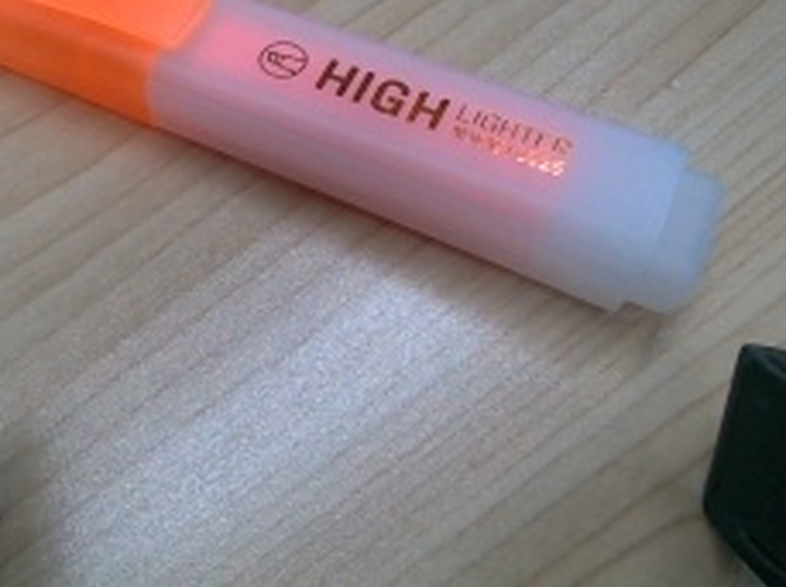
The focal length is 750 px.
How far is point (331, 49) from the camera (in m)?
0.107
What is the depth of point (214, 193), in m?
0.114
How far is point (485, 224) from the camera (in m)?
0.101
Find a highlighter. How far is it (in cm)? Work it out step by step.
Pixel: (550, 190)
Endpoints: (302, 182), (352, 36)
Size in pixels = sqrt((352 - 302)^2 + (182 - 36)^2) = 154 px
Actual size: about 2.2 cm
Distance from the camera = focal length * actual size / size in pixels = 750 * 2.2 / 154 = 10.7 cm
